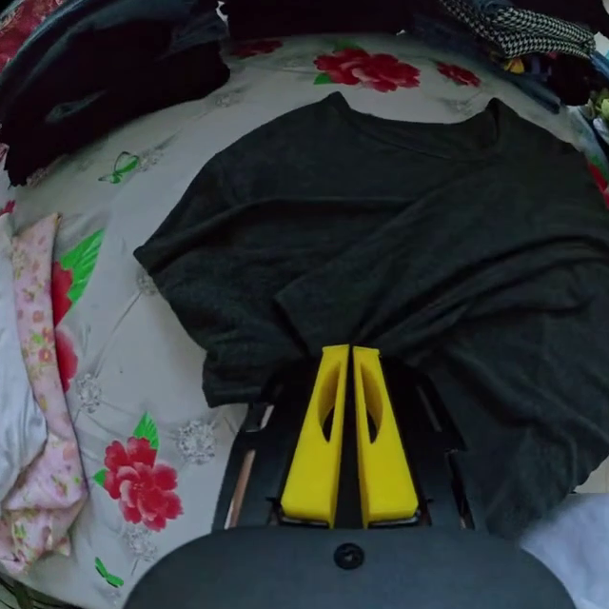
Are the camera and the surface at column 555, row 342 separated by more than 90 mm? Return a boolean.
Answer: true
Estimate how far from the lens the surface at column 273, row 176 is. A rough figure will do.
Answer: The camera is 220 mm from the surface at column 273, row 176.
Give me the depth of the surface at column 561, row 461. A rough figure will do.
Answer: The camera is 142 mm from the surface at column 561, row 461.
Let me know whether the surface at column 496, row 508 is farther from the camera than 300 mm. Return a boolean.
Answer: false
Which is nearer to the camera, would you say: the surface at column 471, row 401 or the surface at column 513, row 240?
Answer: The closer one is the surface at column 471, row 401.
